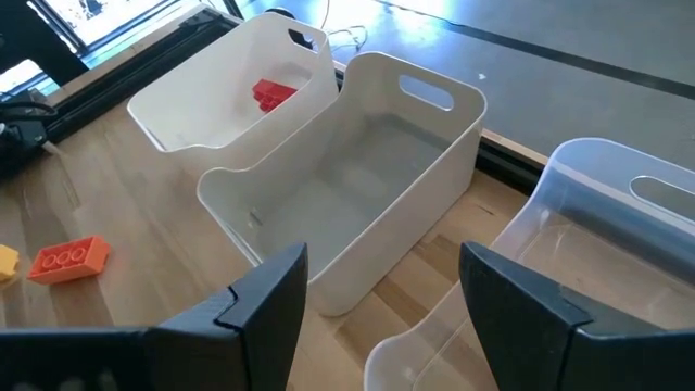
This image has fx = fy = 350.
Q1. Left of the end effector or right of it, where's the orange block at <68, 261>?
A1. Left, judging by the image.

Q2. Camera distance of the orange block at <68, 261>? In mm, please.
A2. Looks like 338 mm.

